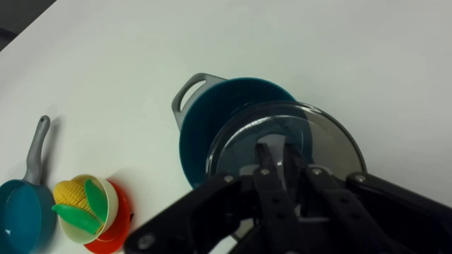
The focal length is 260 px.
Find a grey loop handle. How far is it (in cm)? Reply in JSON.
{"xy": [213, 80], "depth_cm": 22.4}
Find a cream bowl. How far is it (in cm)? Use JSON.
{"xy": [113, 201], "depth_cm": 30.9}
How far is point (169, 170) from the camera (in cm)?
32.2
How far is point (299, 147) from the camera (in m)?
0.182
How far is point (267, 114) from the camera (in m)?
0.188
